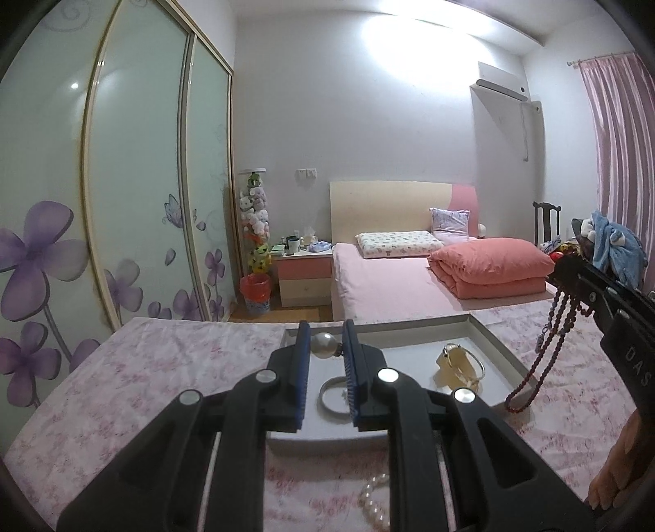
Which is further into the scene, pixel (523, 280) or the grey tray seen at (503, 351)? pixel (523, 280)
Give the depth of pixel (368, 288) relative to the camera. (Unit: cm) 136.2
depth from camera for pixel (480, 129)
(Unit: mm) 1992
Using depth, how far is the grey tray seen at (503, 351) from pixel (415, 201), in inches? 81.0
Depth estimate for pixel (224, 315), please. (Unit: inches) 73.5
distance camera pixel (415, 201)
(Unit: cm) 213.9
